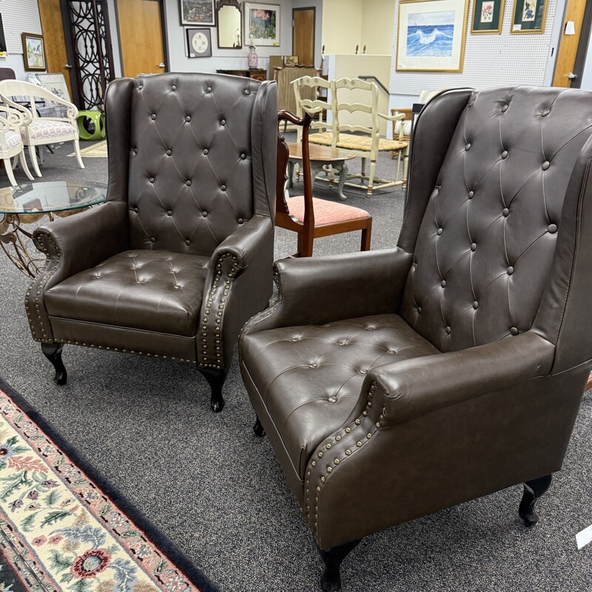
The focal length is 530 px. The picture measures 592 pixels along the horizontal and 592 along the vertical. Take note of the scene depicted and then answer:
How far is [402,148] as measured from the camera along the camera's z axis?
207 inches

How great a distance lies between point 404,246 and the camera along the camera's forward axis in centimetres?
182

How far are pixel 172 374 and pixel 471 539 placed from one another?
1312mm

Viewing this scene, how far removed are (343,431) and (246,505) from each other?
587mm

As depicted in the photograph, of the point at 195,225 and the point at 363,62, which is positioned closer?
the point at 195,225

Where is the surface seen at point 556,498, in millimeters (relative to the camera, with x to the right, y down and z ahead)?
(793, 617, 1605)

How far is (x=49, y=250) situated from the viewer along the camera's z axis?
203 cm

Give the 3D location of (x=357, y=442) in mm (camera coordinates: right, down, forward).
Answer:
(130, 312, 1124)

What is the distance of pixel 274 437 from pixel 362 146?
426 centimetres

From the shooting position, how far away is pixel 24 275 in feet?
10.6

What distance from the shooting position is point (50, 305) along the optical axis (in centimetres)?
196

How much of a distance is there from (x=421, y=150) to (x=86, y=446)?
1.51m

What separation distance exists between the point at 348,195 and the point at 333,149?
62cm

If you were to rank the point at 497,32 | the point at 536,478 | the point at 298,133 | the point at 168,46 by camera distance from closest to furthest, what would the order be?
1. the point at 536,478
2. the point at 298,133
3. the point at 497,32
4. the point at 168,46

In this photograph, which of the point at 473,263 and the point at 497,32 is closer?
the point at 473,263

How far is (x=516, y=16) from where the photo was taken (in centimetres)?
630

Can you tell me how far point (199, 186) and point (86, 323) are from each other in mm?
763

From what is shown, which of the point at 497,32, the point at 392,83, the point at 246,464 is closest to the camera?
the point at 246,464

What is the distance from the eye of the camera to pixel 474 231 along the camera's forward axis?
1.56 metres

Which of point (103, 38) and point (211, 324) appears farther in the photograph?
point (103, 38)

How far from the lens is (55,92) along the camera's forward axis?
745 centimetres

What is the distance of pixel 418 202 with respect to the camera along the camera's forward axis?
178 cm

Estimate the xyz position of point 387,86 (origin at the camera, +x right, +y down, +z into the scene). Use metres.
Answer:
(1.39, -3.18, 7.98)
